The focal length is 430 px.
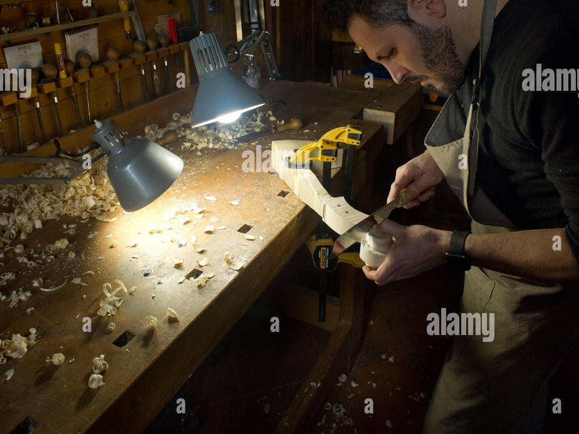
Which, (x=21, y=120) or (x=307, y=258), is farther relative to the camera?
(x=307, y=258)

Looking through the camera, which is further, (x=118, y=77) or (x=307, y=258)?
(x=307, y=258)

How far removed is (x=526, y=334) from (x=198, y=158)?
5.28ft

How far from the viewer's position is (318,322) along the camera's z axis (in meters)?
2.64

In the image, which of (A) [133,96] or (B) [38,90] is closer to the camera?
(B) [38,90]

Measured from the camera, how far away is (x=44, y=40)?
2.04 metres

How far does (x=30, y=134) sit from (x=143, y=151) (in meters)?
1.20

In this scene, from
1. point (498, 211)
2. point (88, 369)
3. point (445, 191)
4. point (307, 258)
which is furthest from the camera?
point (445, 191)

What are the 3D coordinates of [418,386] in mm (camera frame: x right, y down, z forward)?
(727, 953, 2521)

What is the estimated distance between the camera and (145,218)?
1.70 meters

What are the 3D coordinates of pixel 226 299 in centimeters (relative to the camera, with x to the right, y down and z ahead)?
(-20, 26, 138)

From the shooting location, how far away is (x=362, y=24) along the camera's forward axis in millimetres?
1337

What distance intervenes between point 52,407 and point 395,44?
1.35m

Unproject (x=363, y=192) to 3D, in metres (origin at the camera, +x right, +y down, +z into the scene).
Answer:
(0.45, -0.15, 2.66)

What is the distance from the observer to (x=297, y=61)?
441 cm

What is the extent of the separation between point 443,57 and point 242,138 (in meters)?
1.27

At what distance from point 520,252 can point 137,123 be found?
6.82 feet

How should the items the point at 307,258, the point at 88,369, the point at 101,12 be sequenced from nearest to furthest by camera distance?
the point at 88,369
the point at 101,12
the point at 307,258

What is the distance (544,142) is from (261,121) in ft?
5.78

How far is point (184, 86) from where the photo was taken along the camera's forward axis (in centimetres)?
288

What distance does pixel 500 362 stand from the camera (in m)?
1.67

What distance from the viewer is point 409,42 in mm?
1296

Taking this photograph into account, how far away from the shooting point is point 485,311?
1701mm
